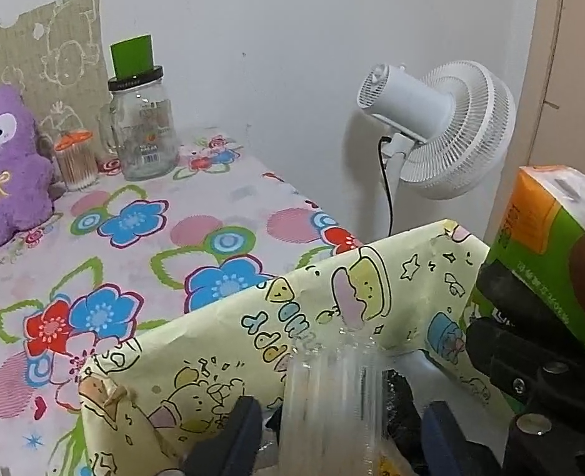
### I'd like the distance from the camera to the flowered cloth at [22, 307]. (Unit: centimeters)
30.4 cm

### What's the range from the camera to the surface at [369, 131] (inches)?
32.4 in

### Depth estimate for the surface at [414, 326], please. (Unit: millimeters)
214 mm

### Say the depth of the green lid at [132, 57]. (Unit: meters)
0.408 m

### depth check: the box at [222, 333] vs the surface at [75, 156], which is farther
the surface at [75, 156]

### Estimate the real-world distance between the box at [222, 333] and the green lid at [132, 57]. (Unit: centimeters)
40.6 cm

